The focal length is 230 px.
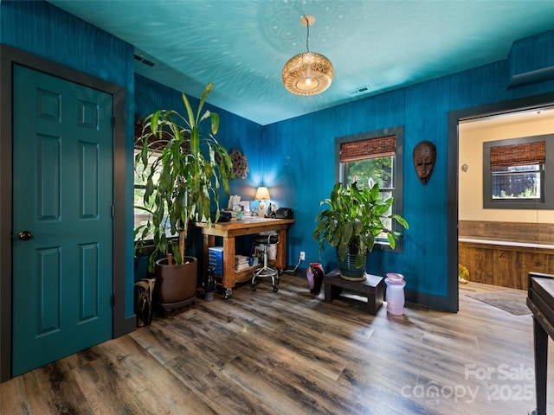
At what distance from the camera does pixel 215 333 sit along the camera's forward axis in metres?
2.11

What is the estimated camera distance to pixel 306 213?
381 cm

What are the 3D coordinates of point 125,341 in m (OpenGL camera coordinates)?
(-1.33, -1.18, -2.00)

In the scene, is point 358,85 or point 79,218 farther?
point 358,85

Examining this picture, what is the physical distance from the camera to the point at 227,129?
3752 mm

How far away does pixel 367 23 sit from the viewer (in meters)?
1.85

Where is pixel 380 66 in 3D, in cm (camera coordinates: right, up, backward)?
(110, 151, -243)

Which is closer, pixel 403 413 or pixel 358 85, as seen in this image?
pixel 403 413

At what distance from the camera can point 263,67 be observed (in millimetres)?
2480

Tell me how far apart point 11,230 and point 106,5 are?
177 centimetres

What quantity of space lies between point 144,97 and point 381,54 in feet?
8.81

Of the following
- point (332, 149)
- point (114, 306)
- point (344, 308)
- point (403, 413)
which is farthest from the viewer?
point (332, 149)

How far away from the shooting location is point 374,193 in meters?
2.62

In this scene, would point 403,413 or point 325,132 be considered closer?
point 403,413

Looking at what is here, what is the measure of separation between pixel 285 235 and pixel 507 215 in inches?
148

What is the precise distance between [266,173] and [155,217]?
245 cm

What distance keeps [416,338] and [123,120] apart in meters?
3.30

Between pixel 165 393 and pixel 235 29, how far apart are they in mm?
2768

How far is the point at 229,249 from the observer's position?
291 cm

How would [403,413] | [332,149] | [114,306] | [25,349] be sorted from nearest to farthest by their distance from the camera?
[403,413] < [25,349] < [114,306] < [332,149]

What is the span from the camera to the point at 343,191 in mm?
2846

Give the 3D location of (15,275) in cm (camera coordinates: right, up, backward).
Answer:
(-182, -47, -158)

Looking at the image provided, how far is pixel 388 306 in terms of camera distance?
255 centimetres
